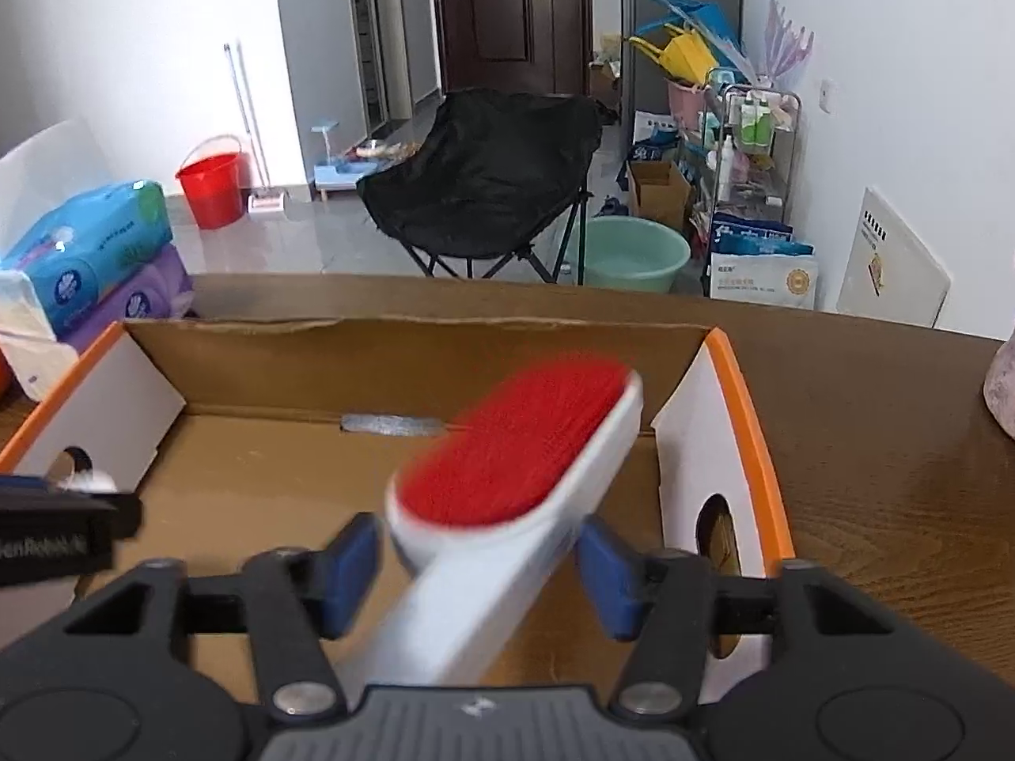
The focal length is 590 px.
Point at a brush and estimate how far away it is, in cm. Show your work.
Position in the image: (489, 509)
Edge pixels: (398, 472), (549, 575)
Span in the image = √((549 - 398)² + (575 - 472)²) = 183 px
Physical span ≈ 4.4 cm
Depth = focal length × physical span / span in the image = 590 × 4.4 / 183 = 14.2 cm
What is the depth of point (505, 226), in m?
1.355
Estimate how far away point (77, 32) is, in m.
2.156
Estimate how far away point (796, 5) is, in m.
1.383
